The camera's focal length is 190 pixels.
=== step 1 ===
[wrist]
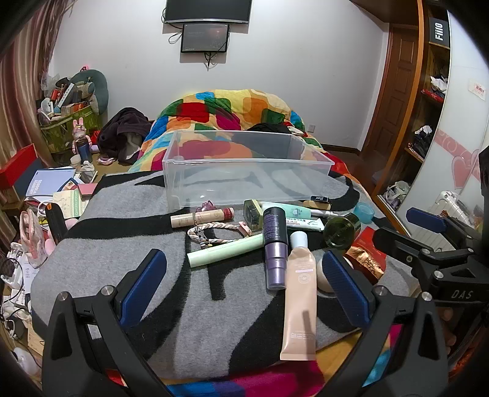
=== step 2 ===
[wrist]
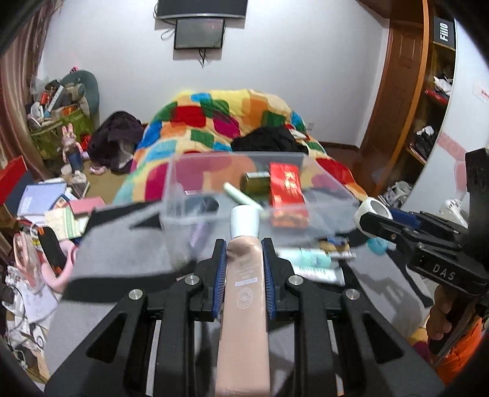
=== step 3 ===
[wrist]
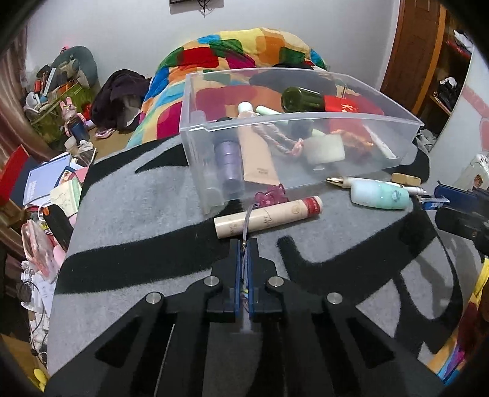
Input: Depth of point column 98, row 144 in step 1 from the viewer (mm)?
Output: 739 millimeters
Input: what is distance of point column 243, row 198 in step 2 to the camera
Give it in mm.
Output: 312 millimeters
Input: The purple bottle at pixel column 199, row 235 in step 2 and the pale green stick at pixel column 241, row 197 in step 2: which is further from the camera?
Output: The pale green stick
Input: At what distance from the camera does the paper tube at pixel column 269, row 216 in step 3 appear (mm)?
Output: 129 millimeters
